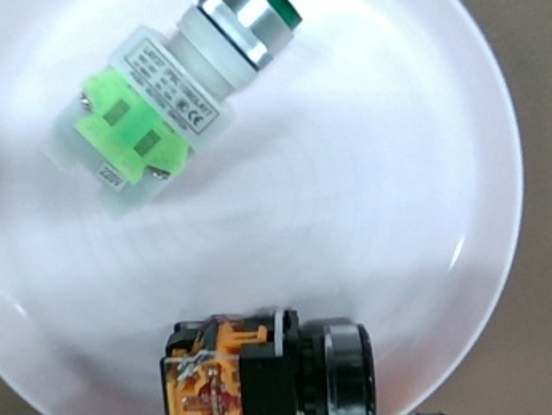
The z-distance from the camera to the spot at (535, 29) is 19.9 cm.
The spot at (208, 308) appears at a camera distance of 21.7 cm.
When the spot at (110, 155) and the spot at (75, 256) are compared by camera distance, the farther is the spot at (75, 256).
